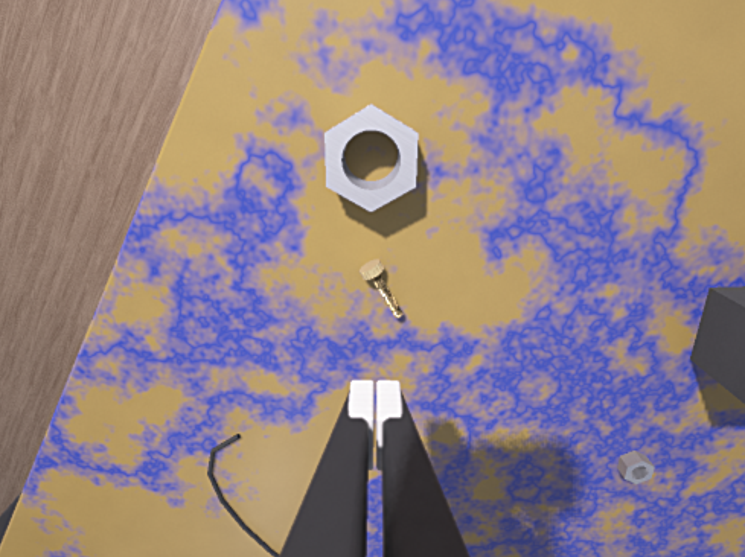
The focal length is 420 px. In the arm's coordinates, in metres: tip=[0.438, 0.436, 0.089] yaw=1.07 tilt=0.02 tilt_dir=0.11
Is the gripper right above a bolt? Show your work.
Bolt: at (384, 291)
Going straight down, the gripper lands at: (373, 279)
Error right in the image ≈ 0.006 m
Error up in the image ≈ -0.006 m
Image right, in the arm's axes = (cos(yaw), sin(yaw)) = (cos(1.07), sin(1.07)) = (0.480, 0.877)
Image up, in the arm's axes = (-sin(yaw), cos(yaw)) = (-0.877, 0.480)
Move = error right * image right + error up * image up = 0.006 * (0.480, 0.877) + (-0.006) * (-0.877, 0.480) = (0.008, 0.002) m
New position = tip + move = (0.438, 0.436) + (0.008, 0.002) = (0.446, 0.438) m
Distance to move = sqrt(0.008^2 + 0.002^2) = 0.008 m
Lined up (within 0.02 m)? 0.008 < 0.02, so yes
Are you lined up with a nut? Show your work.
Nut: at (370, 189)
Going straight down, the gripper lands at: (373, 279)
Error right in the image ≈ -0.001 m
Error up in the image ≈ 0.048 m
Image right, in the arm's axes = (cos(yaw), sin(yaw)) = (cos(1.07), sin(1.07)) = (0.480, 0.877)
Image up, in the arm's axes = (-sin(yaw), cos(yaw)) = (-0.877, 0.480)
Move = error right * image right + error up * image up = -0.001 * (0.480, 0.877) + 0.048 * (-0.877, 0.480) = (-0.043, 0.022) m
New position = tip + move = (0.438, 0.436) + (-0.043, 0.022) = (0.395, 0.458) m
Distance to move = sqrt((-0.043)^2 + 0.022^2) = 0.048 m
Lined up (within 0.02 m)? 0.048 >= 0.02, so no
